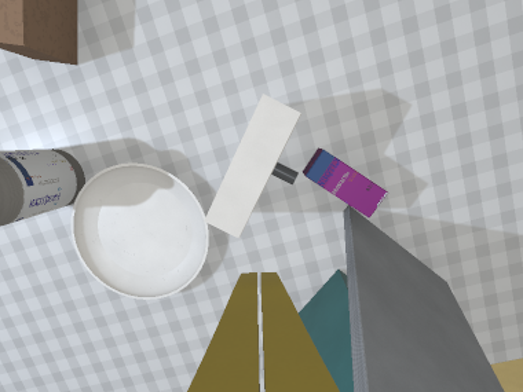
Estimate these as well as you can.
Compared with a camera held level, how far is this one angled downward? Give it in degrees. 81
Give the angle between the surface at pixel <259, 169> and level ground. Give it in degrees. 0
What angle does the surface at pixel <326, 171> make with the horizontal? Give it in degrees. 0
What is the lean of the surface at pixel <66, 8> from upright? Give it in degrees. 0
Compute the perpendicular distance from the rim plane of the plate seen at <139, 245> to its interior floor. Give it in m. 0.014
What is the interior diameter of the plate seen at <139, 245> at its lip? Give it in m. 0.130
